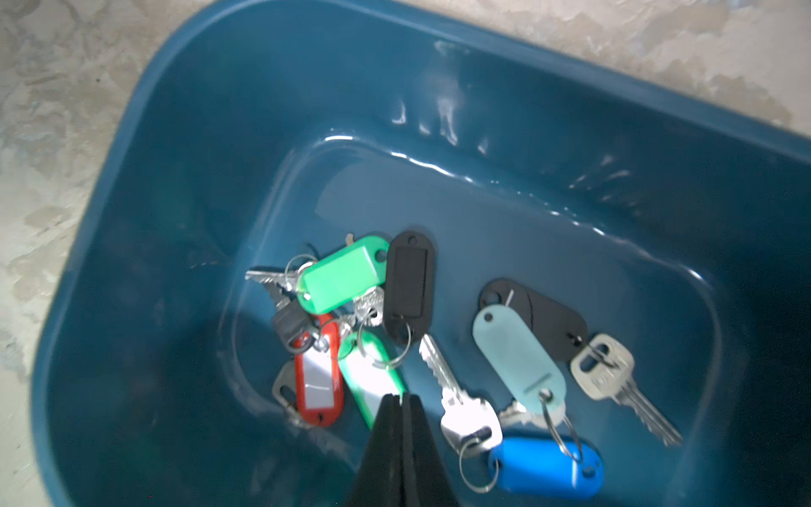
Looking at the image, does the black-tagged key at (x=559, y=326) sit to the right of the end effector?
(a) No (b) Yes
(b) Yes
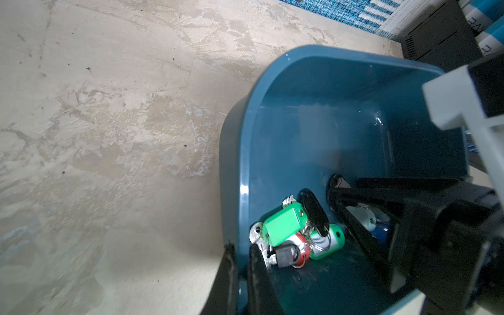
Looking at the image, does the green tag at (x=286, y=222) sit to the right of the end effector?
(a) No (b) Yes
(b) Yes
